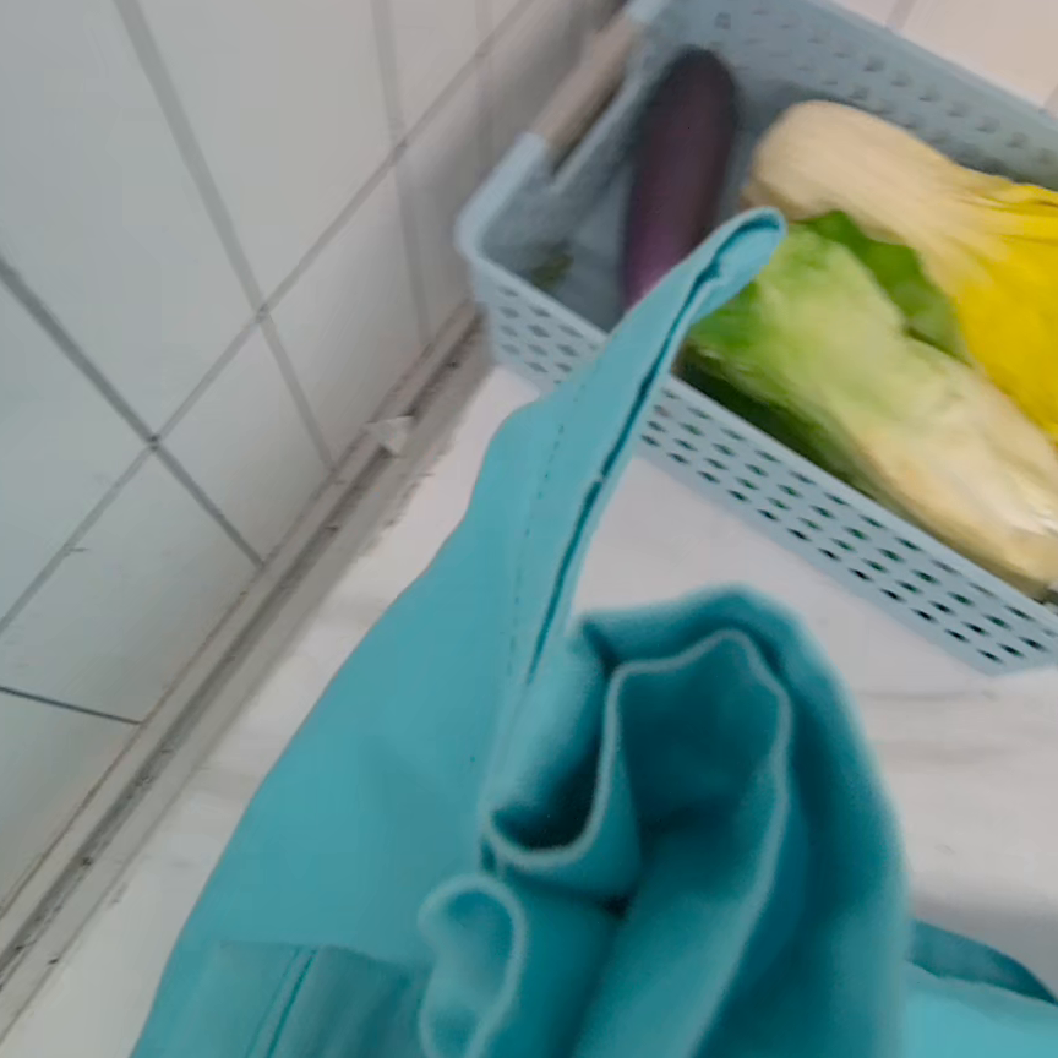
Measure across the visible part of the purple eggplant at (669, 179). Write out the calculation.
Actual size ≈ 4.2 cm
Opposite edges: (633, 171), (720, 192)
Size in the image = √((720 − 633)² + (192 − 171)²) = 89 px
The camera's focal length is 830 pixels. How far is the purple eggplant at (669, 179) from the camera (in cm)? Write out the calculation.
Depth = focal length × actual size / size in the image = 830 × 4.2 / 89 = 39.2 cm
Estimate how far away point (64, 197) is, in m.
0.200
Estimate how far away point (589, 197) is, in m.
0.423
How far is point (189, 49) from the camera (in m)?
0.213
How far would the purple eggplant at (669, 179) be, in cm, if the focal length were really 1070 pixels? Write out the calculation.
Depth = focal length × actual size / size in the image = 1070 × 4.2 / 89 = 50.5 cm
